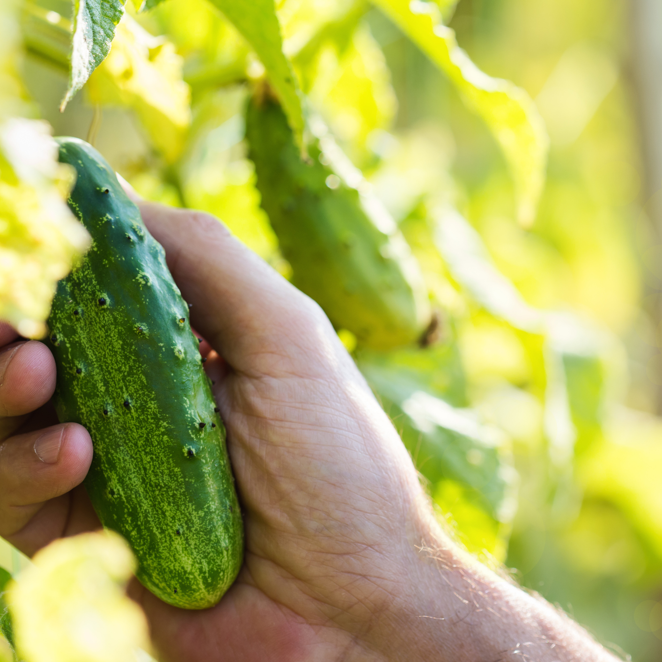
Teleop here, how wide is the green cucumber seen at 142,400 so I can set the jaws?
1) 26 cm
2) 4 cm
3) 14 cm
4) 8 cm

2

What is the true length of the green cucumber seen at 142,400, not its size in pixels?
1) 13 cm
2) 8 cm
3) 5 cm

1

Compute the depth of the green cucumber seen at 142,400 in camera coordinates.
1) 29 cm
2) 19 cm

1

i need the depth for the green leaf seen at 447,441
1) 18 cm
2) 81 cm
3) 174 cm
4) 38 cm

4

